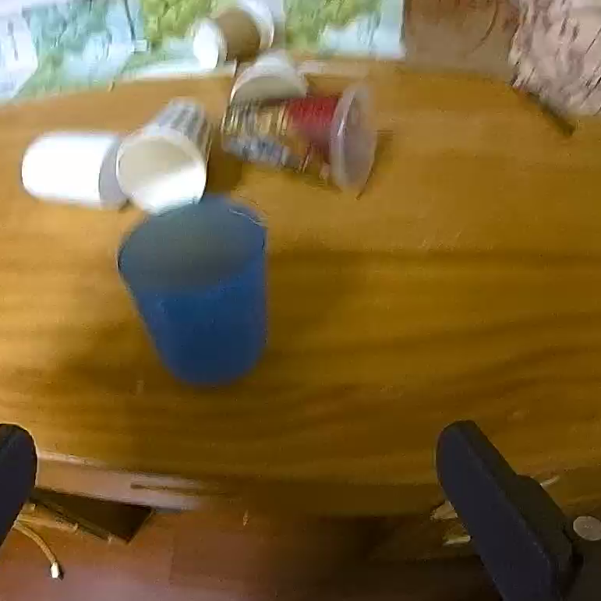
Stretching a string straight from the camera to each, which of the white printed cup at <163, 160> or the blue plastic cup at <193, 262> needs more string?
the white printed cup
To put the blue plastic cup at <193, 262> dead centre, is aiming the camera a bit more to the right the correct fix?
no
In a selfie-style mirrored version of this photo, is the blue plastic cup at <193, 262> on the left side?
no
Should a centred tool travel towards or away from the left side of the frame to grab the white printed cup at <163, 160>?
towards
